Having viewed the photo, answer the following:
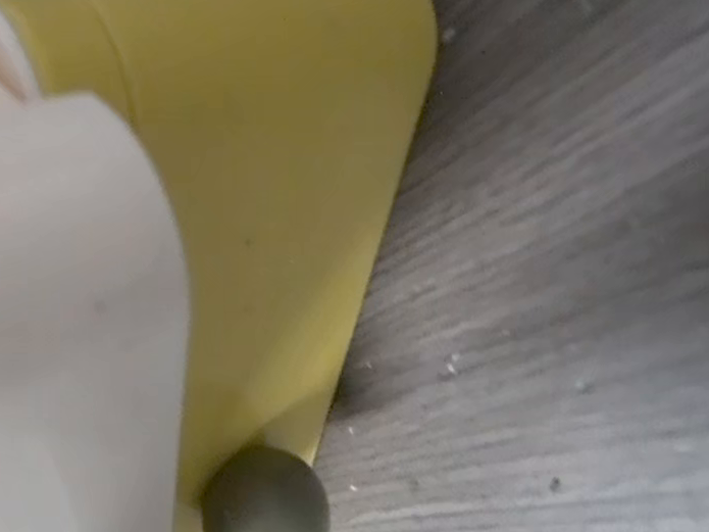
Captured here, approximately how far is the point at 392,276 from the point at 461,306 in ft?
0.057

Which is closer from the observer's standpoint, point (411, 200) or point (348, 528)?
point (411, 200)

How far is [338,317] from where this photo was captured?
14.6cm

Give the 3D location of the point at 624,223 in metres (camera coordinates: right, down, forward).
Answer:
(0.040, -0.005, 0.113)

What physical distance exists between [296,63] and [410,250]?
2.16 inches

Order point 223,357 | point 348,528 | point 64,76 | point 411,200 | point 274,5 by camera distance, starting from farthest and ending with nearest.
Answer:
point 348,528 → point 411,200 → point 223,357 → point 274,5 → point 64,76

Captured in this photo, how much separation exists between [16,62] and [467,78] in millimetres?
76

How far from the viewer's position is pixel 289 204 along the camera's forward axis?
0.110 meters

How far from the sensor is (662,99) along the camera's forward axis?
0.105 meters

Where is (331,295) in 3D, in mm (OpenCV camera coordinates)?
(-6, 6, 137)

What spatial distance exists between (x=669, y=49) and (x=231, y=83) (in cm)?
5.9

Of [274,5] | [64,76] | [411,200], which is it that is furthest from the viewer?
[411,200]

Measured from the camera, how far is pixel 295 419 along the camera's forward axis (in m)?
0.156

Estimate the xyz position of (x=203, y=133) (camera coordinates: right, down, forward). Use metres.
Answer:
(-0.020, -0.015, 0.087)

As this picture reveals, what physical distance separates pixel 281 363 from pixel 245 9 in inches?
2.63

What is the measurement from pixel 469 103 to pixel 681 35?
0.033 meters

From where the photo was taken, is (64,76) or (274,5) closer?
(64,76)

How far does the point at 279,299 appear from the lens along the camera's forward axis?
0.403 feet

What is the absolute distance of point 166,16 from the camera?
8.1 cm

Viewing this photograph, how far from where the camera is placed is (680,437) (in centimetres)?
11.5

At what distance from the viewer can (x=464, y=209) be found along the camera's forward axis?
0.132m

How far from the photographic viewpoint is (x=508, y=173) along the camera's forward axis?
12.4cm

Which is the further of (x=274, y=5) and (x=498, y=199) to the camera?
(x=498, y=199)
